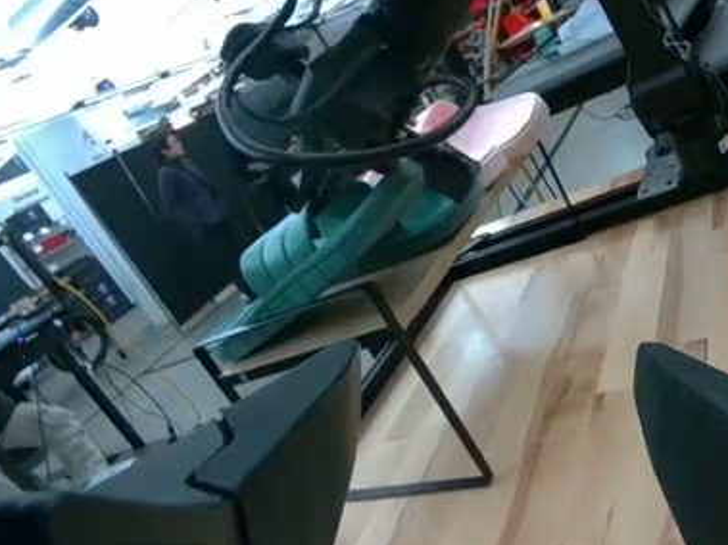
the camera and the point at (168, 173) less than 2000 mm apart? No.
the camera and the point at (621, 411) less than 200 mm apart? No.
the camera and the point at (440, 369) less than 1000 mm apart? Yes.
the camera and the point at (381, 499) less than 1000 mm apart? Yes.
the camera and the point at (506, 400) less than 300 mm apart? No.
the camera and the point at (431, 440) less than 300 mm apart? No.
